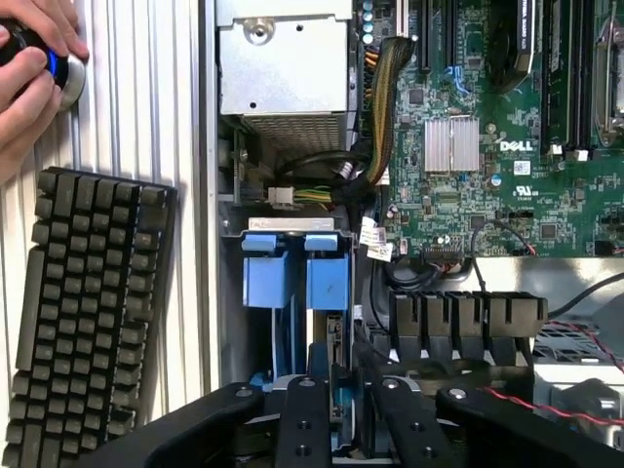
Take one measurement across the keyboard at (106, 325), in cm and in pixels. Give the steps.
Actual size ≈ 12.5 cm
Opposite edges: (21, 315), (155, 332)
Size in pixels = sqrt((155 - 21)^2 + (332 - 315)^2) = 135 px
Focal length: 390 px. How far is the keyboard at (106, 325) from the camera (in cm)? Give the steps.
Distance from the camera = focal length * actual size / size in pixels = 390 * 12.5 / 135 = 36.1 cm
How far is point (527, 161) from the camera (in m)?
0.319
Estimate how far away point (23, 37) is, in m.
0.323
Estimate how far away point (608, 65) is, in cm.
30.6
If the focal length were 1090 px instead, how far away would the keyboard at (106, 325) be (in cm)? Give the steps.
Distance from the camera = focal length * actual size / size in pixels = 1090 * 12.5 / 135 = 100.9 cm
